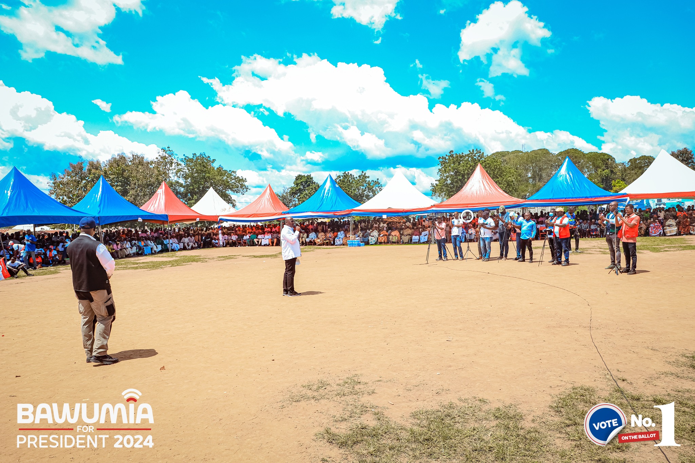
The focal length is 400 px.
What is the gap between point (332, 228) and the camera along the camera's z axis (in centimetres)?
3131

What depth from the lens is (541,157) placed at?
234 feet

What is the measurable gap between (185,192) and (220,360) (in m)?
51.3

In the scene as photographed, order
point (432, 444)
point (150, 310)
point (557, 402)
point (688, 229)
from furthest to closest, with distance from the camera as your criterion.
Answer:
point (688, 229) > point (150, 310) > point (557, 402) > point (432, 444)

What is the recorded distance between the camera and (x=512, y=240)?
1060 inches

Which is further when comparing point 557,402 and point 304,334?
point 304,334

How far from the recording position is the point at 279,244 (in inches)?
1220

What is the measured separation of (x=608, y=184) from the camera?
2613 inches

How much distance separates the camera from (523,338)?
231 inches

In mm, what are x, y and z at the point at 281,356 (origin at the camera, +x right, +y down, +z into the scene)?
(-915, 1723, 5574)

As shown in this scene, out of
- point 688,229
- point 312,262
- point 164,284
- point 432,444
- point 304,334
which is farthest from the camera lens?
point 688,229

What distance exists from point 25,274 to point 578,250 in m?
24.0

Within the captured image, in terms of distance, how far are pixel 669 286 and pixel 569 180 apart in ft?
63.7

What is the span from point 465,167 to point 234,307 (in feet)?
155

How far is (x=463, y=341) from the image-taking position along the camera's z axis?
232 inches

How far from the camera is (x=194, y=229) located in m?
35.1

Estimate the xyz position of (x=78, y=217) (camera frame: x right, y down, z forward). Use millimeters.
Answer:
(-13447, -695, 20172)

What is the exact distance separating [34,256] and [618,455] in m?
23.8

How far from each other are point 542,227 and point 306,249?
15.4 m

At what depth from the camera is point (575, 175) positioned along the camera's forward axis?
2662cm

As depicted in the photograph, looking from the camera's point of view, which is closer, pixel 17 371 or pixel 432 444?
pixel 432 444

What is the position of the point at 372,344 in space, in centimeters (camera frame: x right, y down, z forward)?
(37, 166, 595)

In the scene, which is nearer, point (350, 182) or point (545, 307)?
point (545, 307)
